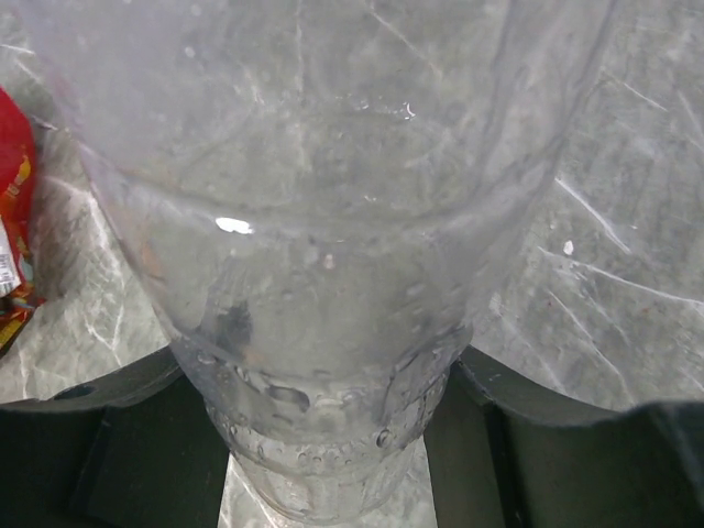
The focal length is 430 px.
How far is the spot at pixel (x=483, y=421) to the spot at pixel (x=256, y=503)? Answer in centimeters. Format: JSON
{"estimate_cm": 22.1}
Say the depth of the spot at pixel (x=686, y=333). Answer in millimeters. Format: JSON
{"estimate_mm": 227}
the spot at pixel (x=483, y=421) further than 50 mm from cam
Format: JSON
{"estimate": true}
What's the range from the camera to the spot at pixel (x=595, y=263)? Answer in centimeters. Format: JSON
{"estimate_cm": 24.4}
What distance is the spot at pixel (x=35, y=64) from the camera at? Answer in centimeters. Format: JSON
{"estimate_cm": 36.4}
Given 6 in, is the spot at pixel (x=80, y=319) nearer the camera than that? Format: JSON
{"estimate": false}
